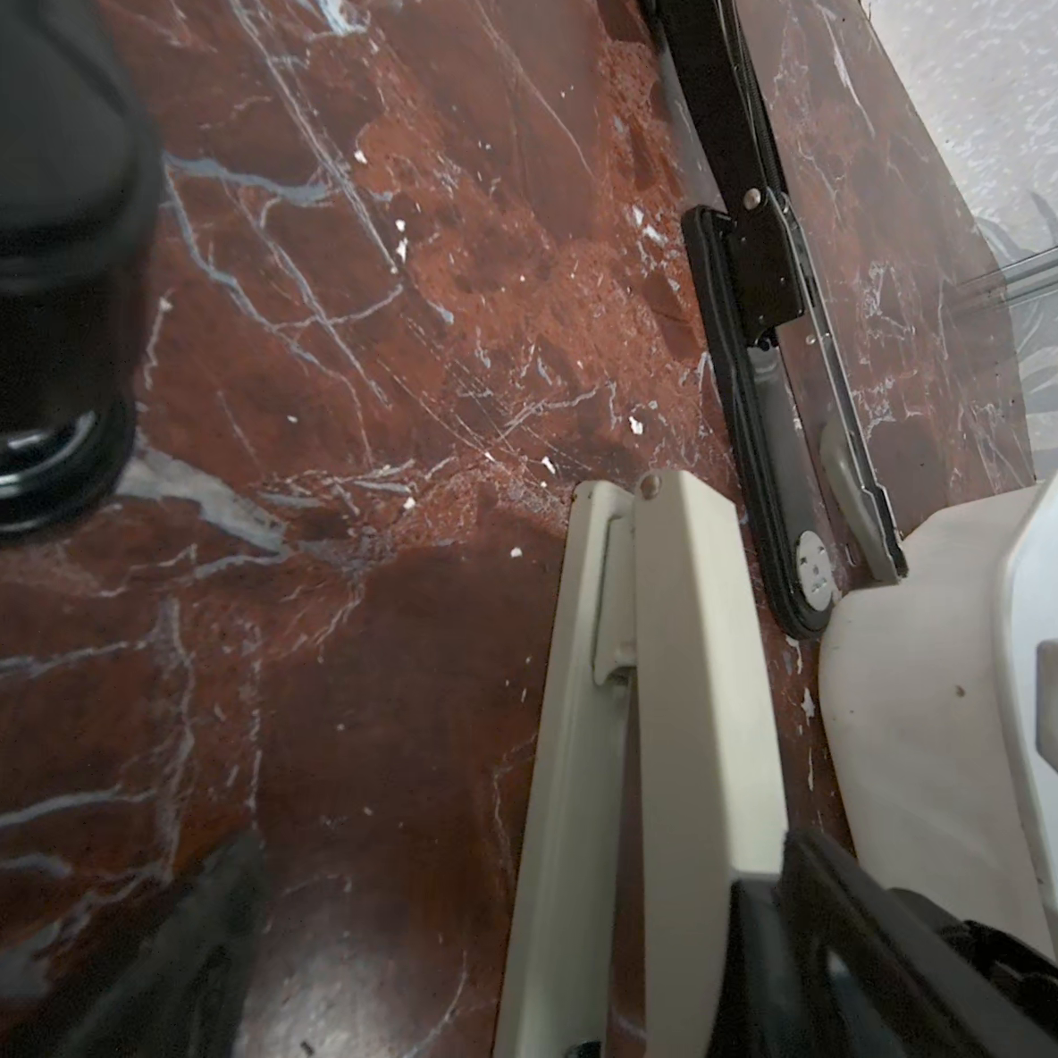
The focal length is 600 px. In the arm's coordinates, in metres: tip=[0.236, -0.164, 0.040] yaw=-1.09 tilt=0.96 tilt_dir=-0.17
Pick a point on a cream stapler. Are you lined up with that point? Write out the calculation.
Cream stapler: pixel (649, 729)
Where the gripper would land if lowered vertically: (403, 829)
Gap right in the picture ≈ 0.031 m
Gap up in the picture ≈ 0.018 m
Picture right, in the arm's axes = (cos(yaw), sin(yaw)) = (cos(-1.09), sin(-1.09)) = (0.462, -0.887)
Picture up, in the arm's axes = (-sin(yaw), cos(yaw)) = (0.887, 0.462)
Move = gap right × picture right + gap up × picture up = 0.031 × (0.462, -0.887) + 0.018 × (0.887, 0.462) = (0.030, -0.019) m
New position = tip + move = (0.236, -0.164) + (0.030, -0.019) = (0.266, -0.183) m
Length of the move = √(0.030² + (-0.019)²) = 0.036 m
Lined up (within 0.02 m)? 0.036 ≥ 0.02, so no
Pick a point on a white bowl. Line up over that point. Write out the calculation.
White bowl: pixel (947, 683)
Where the gripper would land if lowered vertically: (403, 829)
Gap right in the picture ≈ 0.167 m
Gap up in the picture ≈ 0.024 m
Picture right, in the arm's axes = (cos(yaw), sin(yaw)) = (cos(-1.09), sin(-1.09)) = (0.462, -0.887)
Picture up, in the arm's axes = (-sin(yaw), cos(yaw)) = (0.887, 0.462)
Move = gap right × picture right + gap up × picture up = 0.167 × (0.462, -0.887) + 0.024 × (0.887, 0.462) = (0.098, -0.137) m
New position = tip + move = (0.236, -0.164) + (0.098, -0.137) = (0.334, -0.301) m
Length of the move = √(0.098² + (-0.137)²) = 0.168 m
Lined up already (within 0.02 m)? 0.168 ≥ 0.02, so no
